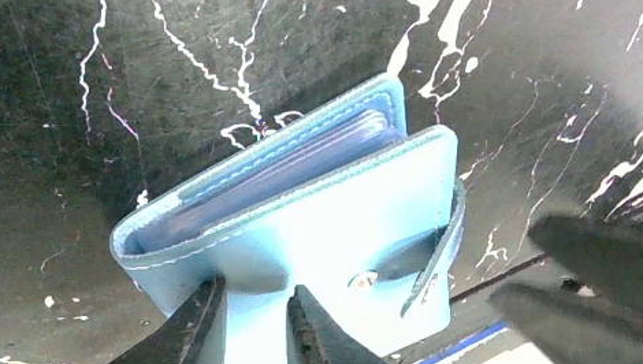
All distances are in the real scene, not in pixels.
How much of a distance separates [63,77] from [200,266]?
0.167 ft

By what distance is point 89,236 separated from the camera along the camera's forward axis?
12.5 centimetres

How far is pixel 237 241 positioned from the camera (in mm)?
127

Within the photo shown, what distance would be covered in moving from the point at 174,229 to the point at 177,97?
30 mm

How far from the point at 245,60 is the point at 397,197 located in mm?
48

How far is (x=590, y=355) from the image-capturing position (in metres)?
0.14

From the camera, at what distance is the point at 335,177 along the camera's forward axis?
0.12 m

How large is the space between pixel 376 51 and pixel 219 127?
3.9cm

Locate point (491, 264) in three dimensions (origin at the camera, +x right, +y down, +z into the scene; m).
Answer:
(0.077, 0.038, 0.279)

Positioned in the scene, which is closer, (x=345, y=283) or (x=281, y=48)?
(x=281, y=48)

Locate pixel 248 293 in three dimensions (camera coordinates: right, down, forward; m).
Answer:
(-0.018, 0.028, 0.145)

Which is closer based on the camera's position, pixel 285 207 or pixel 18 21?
pixel 18 21

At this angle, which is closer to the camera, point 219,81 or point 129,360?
point 129,360

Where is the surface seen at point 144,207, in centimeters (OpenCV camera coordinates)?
(-3.9, 0.6, 12.8)

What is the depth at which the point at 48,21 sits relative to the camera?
0.291ft

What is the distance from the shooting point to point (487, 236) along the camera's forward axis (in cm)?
24.9

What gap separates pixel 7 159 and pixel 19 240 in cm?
2.2

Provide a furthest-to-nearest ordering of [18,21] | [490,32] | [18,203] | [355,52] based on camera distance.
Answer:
[490,32] → [355,52] → [18,203] → [18,21]

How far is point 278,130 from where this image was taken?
0.14 metres

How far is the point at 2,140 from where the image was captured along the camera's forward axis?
9.8cm

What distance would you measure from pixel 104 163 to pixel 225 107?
27 mm

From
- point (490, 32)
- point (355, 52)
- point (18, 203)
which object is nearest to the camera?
point (18, 203)

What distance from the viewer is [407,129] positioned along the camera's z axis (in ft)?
0.53
